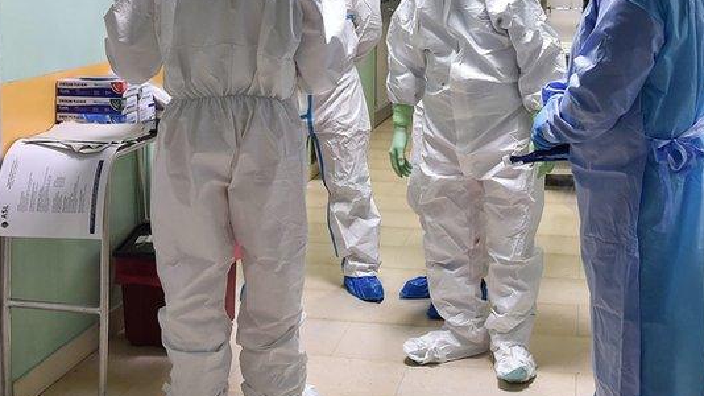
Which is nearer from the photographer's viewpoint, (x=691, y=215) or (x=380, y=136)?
(x=691, y=215)

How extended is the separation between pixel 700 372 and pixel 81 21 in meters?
2.19

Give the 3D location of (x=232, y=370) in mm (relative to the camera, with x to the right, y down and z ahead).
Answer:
(-397, 571, 3751)

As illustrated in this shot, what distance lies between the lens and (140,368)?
3721mm

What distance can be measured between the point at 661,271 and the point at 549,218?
3693 millimetres

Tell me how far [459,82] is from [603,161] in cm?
118

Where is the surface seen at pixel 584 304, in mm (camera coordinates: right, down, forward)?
(926, 422, 4485)

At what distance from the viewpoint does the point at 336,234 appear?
4612 millimetres

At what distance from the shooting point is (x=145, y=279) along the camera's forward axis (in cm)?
376

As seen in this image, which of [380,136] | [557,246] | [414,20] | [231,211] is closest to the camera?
[231,211]

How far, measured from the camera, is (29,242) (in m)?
3.35

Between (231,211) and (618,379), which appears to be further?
(231,211)

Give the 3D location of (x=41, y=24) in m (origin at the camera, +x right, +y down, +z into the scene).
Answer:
(-0.93, -0.52, 3.34)

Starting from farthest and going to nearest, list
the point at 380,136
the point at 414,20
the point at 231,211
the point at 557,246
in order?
1. the point at 380,136
2. the point at 557,246
3. the point at 414,20
4. the point at 231,211

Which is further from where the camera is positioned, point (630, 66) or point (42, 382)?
point (42, 382)

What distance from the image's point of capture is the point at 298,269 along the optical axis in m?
3.11

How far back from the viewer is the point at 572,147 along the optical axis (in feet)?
8.21

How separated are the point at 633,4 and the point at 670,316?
2.21 ft

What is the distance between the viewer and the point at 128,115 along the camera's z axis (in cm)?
352

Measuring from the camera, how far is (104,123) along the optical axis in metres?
3.49

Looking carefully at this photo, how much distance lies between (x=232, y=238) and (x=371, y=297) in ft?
4.86

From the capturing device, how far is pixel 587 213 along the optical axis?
2487 millimetres

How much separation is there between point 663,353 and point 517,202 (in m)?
1.20
